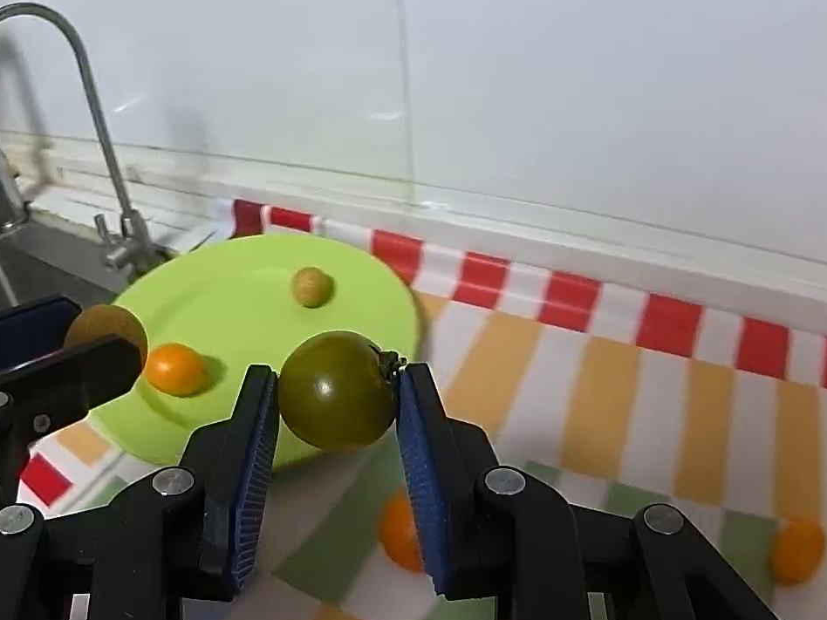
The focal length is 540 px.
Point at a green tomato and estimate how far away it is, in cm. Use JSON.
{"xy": [336, 392], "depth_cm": 11.3}
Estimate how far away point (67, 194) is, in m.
0.60
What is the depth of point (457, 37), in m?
0.32
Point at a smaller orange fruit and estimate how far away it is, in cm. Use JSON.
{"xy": [399, 527], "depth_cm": 20.3}
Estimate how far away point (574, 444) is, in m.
0.26
